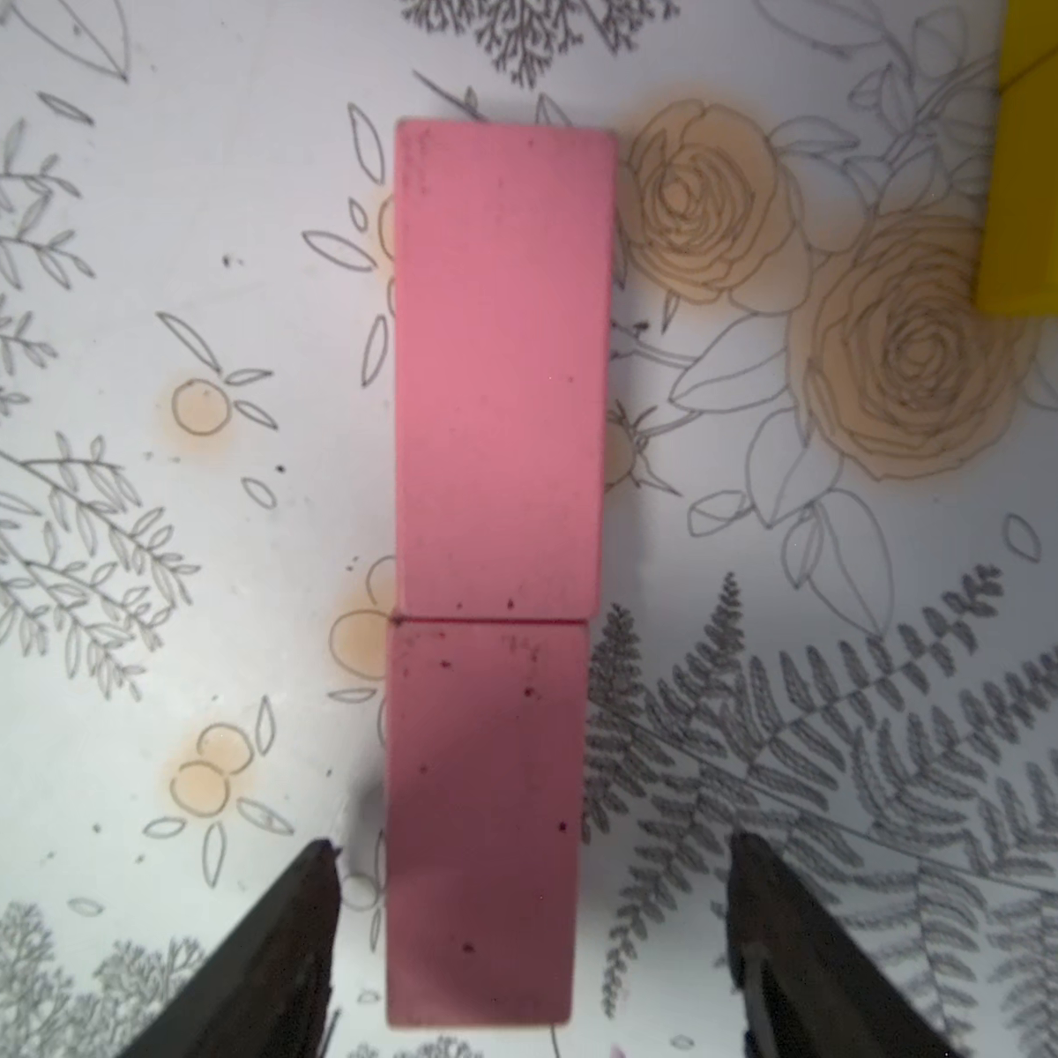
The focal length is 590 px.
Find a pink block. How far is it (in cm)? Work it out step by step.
Location: (504, 192)
Edge pixels: (396, 369), (605, 372)
Size in pixels = √((605 − 396)² + (372 − 369)²) = 209 px
True size ≈ 2.8 cm
Depth = focal length × true size / size in pixels = 590 × 2.8 / 209 = 7.9 cm
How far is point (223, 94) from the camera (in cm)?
8.7
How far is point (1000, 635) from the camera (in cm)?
10.3
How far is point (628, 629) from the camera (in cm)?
10.0
